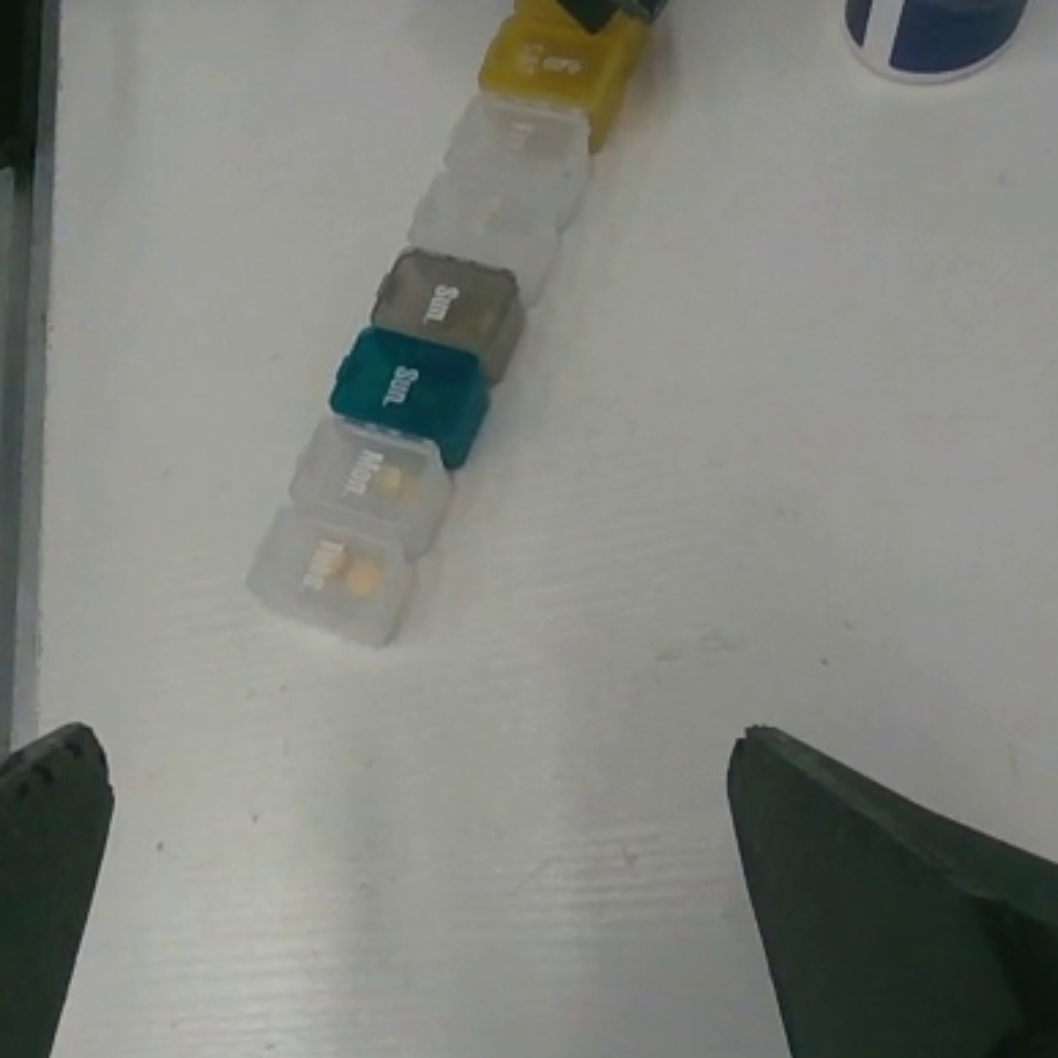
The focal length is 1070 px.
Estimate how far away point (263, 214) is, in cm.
35.7
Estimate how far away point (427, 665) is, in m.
0.301
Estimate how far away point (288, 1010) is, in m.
0.282
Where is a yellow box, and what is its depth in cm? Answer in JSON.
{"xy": [550, 64], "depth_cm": 32.5}
